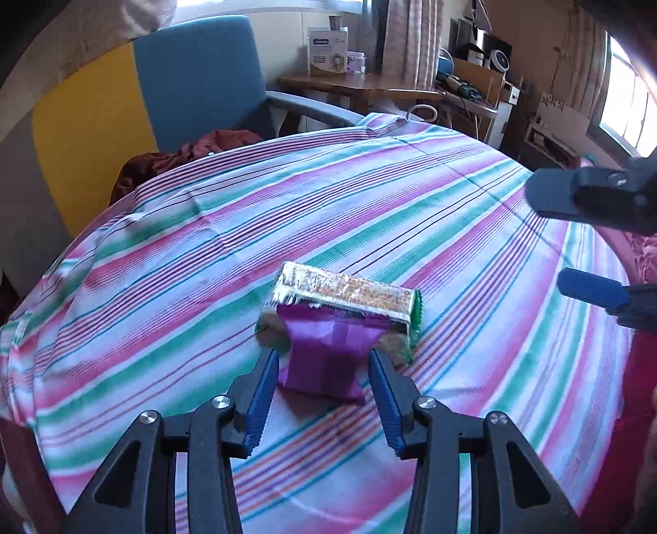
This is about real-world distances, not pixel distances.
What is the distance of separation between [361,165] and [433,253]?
16.6cm

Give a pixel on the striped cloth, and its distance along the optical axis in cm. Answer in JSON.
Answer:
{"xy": [370, 197], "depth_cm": 26.0}

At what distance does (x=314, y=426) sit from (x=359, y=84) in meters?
0.91

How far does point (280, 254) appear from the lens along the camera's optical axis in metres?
0.21

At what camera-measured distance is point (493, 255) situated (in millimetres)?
212

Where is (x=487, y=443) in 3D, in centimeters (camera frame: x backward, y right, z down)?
(-5.5, 5.2, 4.9)

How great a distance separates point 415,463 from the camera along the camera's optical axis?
116 millimetres

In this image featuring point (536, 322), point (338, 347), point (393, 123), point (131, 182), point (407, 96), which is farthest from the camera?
point (407, 96)

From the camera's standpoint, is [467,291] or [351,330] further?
[467,291]

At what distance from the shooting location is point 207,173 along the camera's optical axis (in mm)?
266

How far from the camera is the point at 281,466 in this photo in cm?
11.7

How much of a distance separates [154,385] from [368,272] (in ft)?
0.61

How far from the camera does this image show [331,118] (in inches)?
19.10

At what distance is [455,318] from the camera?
17.4 centimetres

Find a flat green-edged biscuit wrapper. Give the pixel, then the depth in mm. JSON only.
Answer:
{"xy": [349, 294], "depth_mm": 166}

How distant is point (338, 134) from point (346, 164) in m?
0.12

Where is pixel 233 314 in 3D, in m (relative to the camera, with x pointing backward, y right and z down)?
(-0.176, -0.065, 0.020)

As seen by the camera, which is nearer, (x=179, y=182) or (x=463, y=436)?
(x=463, y=436)

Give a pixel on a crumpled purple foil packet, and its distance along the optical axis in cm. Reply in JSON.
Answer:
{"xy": [329, 353], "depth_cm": 11.9}

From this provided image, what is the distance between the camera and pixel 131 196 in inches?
9.49
